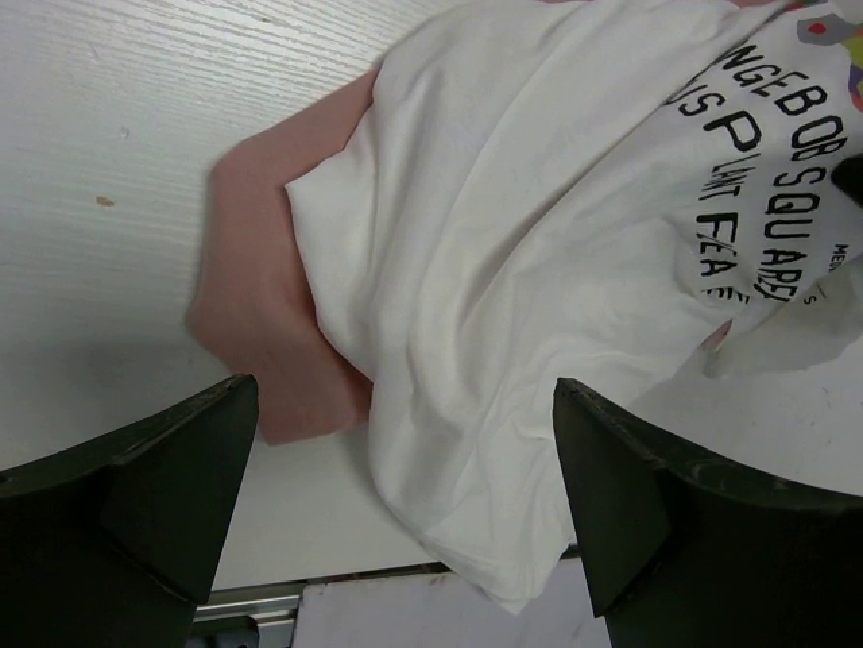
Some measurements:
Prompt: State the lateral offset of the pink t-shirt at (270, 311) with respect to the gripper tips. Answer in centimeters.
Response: 6.5 to the left

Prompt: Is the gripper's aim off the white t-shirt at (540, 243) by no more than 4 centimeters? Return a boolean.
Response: False

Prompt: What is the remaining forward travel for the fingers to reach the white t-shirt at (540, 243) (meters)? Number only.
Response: 0.108

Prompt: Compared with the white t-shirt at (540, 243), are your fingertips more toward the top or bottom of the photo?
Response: Bottom

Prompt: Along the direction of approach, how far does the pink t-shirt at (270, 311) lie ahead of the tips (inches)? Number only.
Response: 3.1

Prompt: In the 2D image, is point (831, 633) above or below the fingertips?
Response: Below

